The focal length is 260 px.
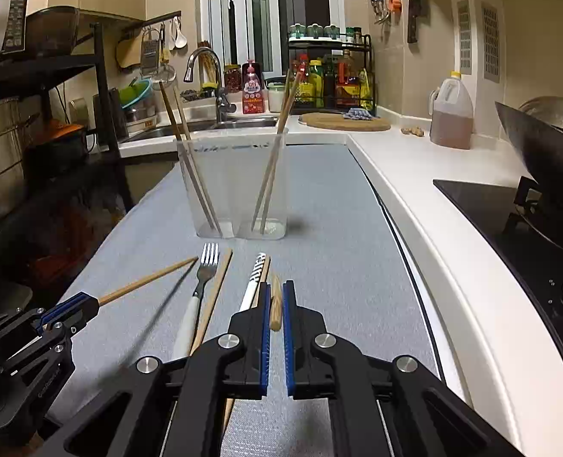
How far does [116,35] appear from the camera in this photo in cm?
98.2

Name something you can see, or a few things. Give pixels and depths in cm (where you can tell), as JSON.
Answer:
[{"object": "black wok", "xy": [550, 152]}, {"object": "white countertop", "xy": [426, 186], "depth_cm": 40.8}, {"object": "dark glass cooktop", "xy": [486, 208]}]

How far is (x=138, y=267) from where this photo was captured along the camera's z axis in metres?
0.335

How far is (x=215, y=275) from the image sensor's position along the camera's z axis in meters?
0.323

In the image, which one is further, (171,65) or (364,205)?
(171,65)

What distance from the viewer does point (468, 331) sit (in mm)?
172

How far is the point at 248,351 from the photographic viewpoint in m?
0.078

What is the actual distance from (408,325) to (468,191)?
0.992 feet

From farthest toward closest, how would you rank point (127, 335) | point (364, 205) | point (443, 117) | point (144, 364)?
1. point (443, 117)
2. point (364, 205)
3. point (127, 335)
4. point (144, 364)

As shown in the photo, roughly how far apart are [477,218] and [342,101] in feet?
3.123

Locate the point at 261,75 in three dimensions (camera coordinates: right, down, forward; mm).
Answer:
(-99, -779, 1180)

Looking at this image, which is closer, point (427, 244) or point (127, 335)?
point (127, 335)

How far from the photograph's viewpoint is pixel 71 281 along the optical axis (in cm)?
65.7

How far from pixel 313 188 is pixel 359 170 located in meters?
0.146

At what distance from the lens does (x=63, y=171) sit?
24.58 inches

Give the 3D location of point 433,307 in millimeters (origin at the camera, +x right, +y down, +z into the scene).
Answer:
(171, 88, 250)

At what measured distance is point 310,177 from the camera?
573mm

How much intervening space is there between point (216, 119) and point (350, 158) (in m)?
0.788
